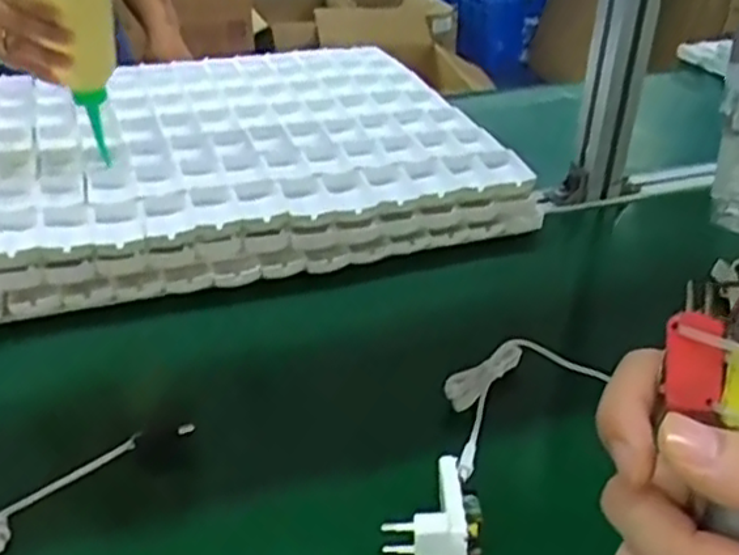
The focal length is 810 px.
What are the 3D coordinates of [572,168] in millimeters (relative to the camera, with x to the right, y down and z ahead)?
(214, -116, 851)

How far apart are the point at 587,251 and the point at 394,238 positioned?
0.885 ft

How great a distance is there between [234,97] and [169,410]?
14.43 inches

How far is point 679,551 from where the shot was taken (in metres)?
0.234

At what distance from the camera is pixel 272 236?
2.192 ft

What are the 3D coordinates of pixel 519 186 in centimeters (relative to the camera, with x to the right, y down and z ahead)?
(14.2, -8.6, 76.0)

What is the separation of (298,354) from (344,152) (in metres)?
0.219

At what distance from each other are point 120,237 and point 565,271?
17.12 inches

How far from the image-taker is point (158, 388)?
73.9cm

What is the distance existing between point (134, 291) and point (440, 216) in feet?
0.889

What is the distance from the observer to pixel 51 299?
0.633 m

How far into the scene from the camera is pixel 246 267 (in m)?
0.678

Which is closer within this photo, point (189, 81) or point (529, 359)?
point (529, 359)

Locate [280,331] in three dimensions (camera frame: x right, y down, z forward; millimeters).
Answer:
(-78, 48, 710)

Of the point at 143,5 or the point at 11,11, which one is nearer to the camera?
the point at 11,11

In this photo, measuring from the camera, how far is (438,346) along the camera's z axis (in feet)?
2.388

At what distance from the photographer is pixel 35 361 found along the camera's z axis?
2.255 feet

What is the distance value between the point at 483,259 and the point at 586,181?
167 millimetres

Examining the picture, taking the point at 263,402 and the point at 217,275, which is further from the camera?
the point at 263,402

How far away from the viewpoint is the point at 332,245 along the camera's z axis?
714 mm

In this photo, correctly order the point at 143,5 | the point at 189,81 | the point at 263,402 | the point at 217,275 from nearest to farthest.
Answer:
the point at 217,275
the point at 263,402
the point at 189,81
the point at 143,5

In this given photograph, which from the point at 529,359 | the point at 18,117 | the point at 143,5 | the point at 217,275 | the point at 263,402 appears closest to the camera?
the point at 529,359

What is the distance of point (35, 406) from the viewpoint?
0.700 meters
